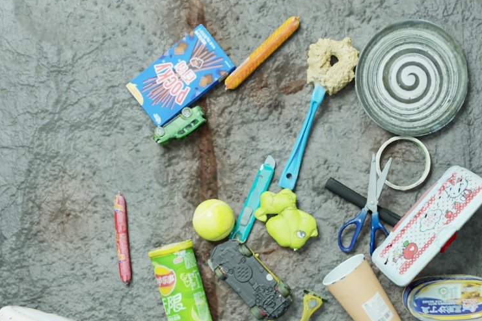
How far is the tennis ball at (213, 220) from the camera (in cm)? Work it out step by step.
Edges: (192, 220), (234, 220)
Actual size across the line of sight: about 6.7 cm
Apparent size = 234 - 192 = 42 px
Focal length: about 600 px
Distance = focal length * actual size / apparent size = 600 * 6.7 / 42 = 95.7 cm
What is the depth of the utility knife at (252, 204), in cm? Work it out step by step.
Edges: (273, 157), (236, 240)
Actual size across the line of sight: about 14.5 cm
Apparent size = sqrt((273 - 236)^2 + (240 - 157)^2) = 91 px
Distance = focal length * actual size / apparent size = 600 * 14.5 / 91 = 95.6 cm
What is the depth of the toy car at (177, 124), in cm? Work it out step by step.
Edges: (156, 142), (202, 109)
Actual size across the line of sight: about 9.0 cm
Apparent size = sqrt((202 - 156)^2 + (142 - 109)^2) = 57 px
Distance = focal length * actual size / apparent size = 600 * 9.0 / 57 = 94.7 cm
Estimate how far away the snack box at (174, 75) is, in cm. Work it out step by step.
Edges: (142, 107), (219, 45)
Actual size across the line of sight: about 15.7 cm
Apparent size = sqrt((219 - 142)^2 + (107 - 45)^2) = 99 px
Distance = focal length * actual size / apparent size = 600 * 15.7 / 99 = 95.2 cm
